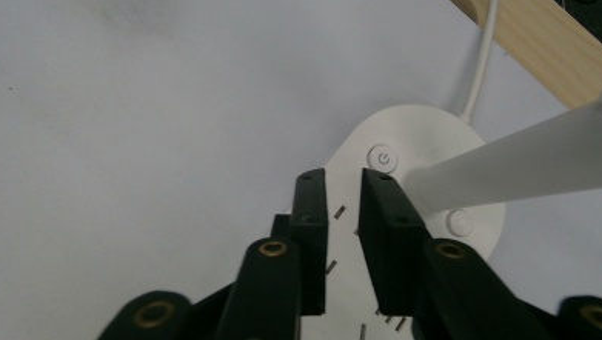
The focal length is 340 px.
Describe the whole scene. A black two-fingered gripper reaches over a pale surface toward a white object with a rounded base, buttons and a thick white post. A white cable runs from the base toward the top of the photo. A strip of light wood crosses the top right corner.
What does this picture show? It shows a black gripper above the white base of what looks like an electrical device, resting on a pale surface.
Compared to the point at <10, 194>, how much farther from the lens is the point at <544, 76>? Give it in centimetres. 6.4 cm
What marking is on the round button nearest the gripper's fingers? A power symbol
